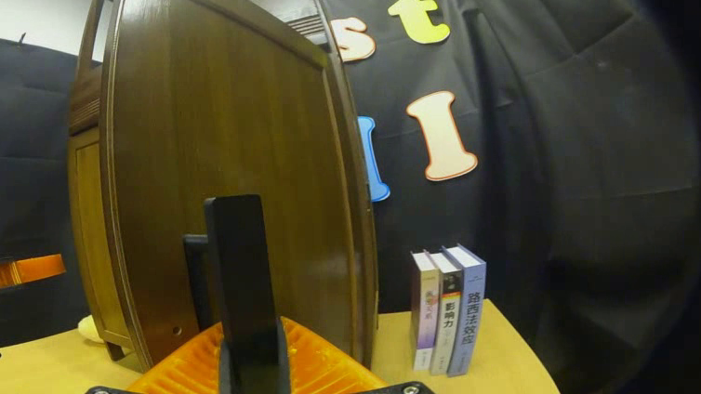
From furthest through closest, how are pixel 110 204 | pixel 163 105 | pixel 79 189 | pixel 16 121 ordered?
1. pixel 16 121
2. pixel 79 189
3. pixel 163 105
4. pixel 110 204

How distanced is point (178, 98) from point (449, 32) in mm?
1062

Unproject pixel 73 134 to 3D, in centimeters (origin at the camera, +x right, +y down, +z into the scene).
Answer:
(-54.0, -14.6, 39.2)

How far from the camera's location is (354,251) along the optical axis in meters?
0.342

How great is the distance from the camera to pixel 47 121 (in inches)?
28.94

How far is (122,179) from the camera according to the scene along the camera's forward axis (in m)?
0.115

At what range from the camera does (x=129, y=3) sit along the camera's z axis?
111 mm

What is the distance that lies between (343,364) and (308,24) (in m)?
0.426

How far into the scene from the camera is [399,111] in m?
0.934

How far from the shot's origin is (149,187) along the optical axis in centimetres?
12.9

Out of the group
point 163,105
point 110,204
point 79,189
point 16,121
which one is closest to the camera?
point 110,204

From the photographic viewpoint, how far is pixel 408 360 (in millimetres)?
521

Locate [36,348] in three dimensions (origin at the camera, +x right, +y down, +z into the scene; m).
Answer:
(-0.742, 0.488, 0.339)

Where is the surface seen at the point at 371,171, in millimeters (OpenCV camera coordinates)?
(69, -90, 951)

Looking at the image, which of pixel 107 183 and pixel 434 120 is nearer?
pixel 107 183

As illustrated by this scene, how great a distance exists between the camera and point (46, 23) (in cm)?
73.9

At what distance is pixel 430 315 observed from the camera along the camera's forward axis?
465 mm

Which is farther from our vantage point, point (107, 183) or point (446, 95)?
point (446, 95)

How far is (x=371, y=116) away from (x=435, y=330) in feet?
2.446

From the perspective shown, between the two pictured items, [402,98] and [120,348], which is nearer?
[120,348]

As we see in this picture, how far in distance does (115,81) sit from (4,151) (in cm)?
125.7

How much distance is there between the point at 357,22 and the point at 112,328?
131.6cm

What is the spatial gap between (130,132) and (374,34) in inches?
42.57
